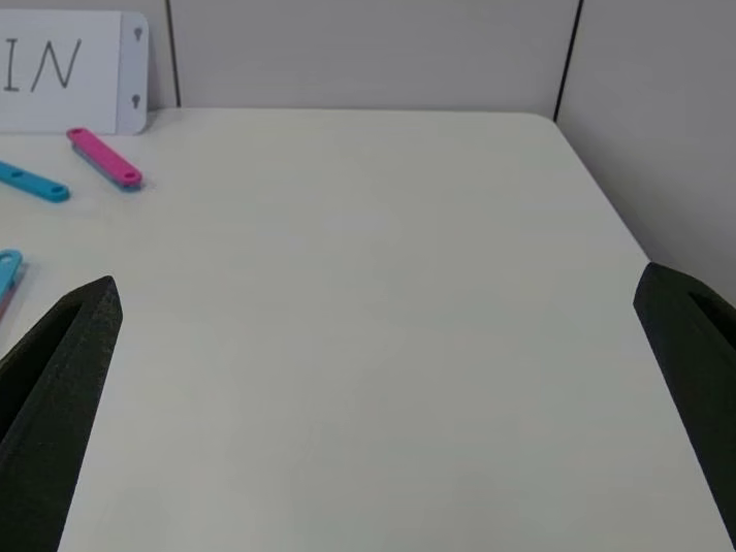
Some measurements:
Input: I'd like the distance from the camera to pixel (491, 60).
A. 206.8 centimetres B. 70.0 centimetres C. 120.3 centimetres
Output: B
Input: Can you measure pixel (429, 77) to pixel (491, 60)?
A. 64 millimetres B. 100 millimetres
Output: A
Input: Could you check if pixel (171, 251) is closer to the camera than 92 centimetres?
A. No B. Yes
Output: B
